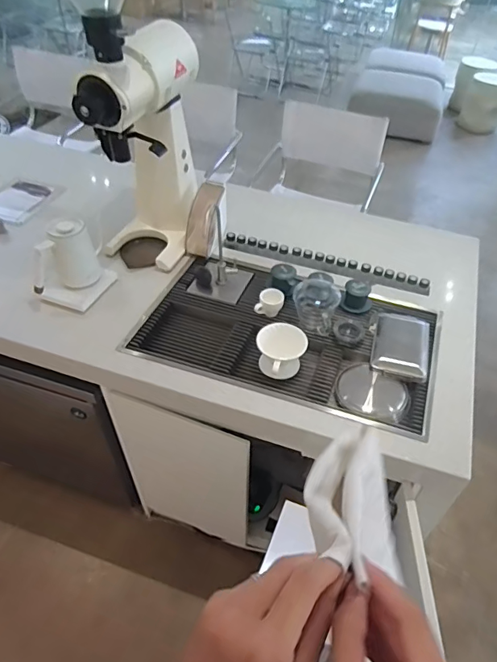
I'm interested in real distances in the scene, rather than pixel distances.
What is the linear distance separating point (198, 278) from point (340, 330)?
444 millimetres

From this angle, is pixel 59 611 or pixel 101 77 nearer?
pixel 101 77

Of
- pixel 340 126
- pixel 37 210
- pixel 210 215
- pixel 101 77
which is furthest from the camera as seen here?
pixel 340 126

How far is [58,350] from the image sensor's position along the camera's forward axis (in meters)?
1.230

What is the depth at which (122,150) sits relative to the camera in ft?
3.760

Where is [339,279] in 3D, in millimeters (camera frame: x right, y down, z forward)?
(254, -141, 1234)

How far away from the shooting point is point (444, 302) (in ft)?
4.085

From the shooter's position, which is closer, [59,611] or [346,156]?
[59,611]

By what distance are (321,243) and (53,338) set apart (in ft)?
2.596

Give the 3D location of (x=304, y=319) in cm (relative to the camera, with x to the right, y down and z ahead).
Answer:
(15.1, -3.0, 117.8)

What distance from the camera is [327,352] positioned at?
3.716 feet

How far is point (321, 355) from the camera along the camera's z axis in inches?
44.40

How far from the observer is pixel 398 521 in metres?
0.990

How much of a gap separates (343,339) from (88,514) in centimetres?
115.4

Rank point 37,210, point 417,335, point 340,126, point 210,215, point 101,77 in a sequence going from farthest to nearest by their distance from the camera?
point 340,126, point 37,210, point 210,215, point 417,335, point 101,77

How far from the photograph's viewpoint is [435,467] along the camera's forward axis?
893mm

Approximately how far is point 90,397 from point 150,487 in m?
0.590

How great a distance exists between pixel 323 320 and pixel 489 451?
118.4cm

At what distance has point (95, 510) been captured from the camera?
165.9 cm

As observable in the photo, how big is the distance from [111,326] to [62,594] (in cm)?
95.4

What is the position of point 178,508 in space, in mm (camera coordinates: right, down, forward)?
(-245, 643, 1644)

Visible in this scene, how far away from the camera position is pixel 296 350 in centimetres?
105.8

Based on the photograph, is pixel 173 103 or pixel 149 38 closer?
pixel 149 38
